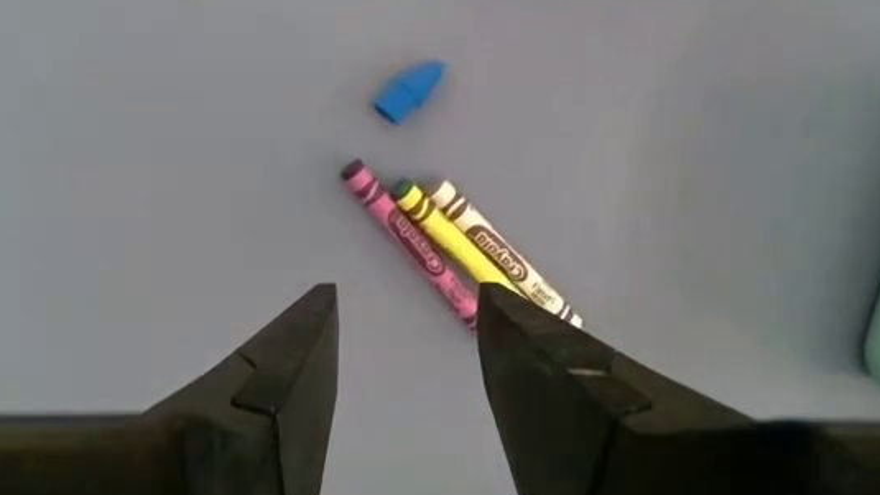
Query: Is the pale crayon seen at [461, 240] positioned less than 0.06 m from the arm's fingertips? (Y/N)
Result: N
